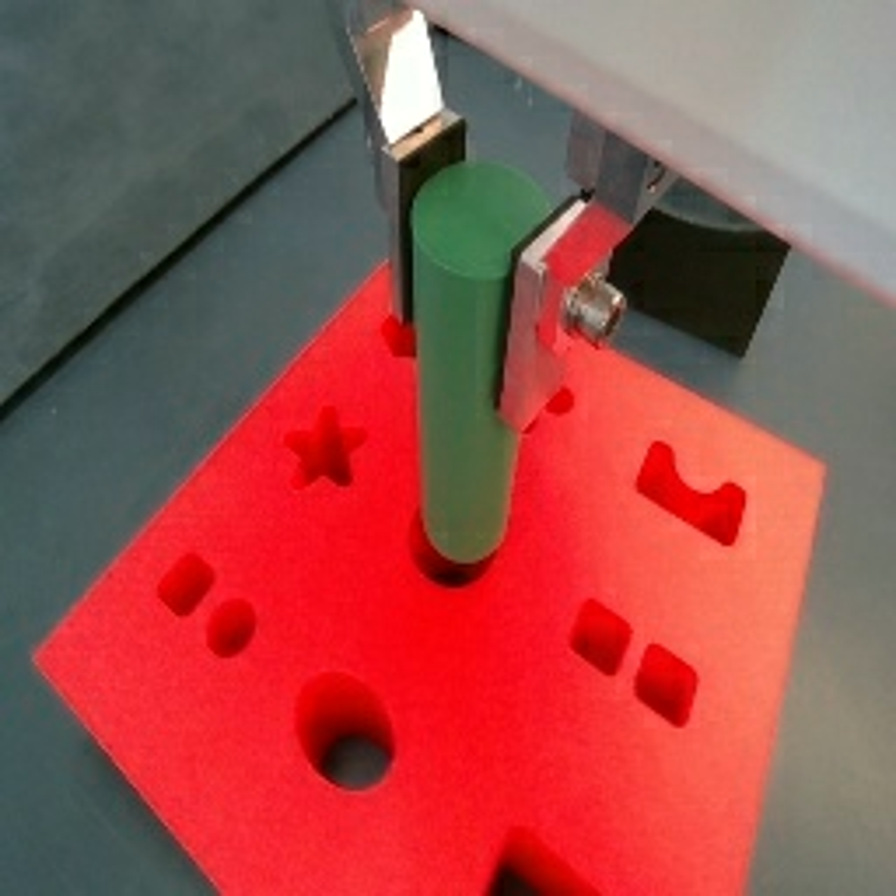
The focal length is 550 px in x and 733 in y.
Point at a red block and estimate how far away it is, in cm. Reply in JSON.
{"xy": [600, 712], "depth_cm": 18.4}
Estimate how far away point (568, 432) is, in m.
0.244
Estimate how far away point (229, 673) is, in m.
0.192
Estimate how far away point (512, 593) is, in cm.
20.6
